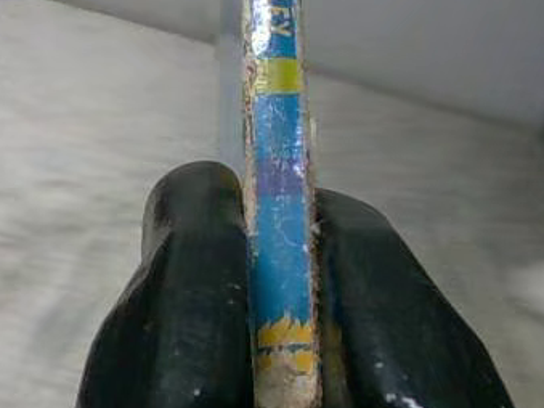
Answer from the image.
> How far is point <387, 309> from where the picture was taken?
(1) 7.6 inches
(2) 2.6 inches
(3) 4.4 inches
(2)
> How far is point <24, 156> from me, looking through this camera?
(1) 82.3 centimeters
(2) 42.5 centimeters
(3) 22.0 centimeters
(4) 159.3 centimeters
(1)
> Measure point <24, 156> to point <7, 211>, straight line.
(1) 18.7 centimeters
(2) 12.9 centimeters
(2)
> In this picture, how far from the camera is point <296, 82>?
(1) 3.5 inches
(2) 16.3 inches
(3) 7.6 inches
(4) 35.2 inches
(1)
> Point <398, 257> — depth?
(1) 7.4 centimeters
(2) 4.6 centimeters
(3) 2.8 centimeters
(1)
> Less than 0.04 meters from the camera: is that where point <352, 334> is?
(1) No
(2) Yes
(1)
